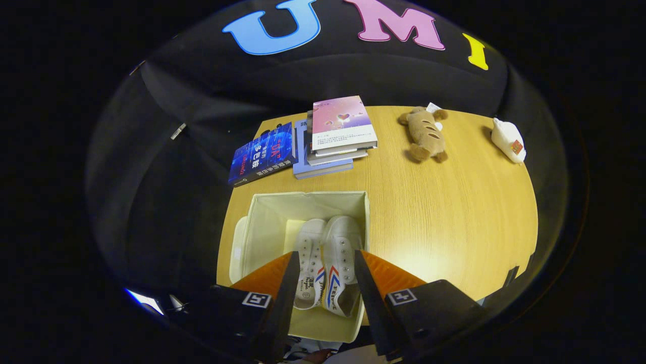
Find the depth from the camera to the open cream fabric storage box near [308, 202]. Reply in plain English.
Approximately 27.8 cm.

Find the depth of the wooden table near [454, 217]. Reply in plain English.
Approximately 31.7 cm.

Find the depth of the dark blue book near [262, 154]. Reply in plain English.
Approximately 46.2 cm.

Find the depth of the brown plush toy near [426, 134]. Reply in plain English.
Approximately 36.8 cm.

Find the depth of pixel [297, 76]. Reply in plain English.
Approximately 47.4 cm.

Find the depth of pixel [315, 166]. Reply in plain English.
Approximately 42.7 cm.

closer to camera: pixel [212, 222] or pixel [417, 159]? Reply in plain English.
Pixel [417, 159] is the nearer one.

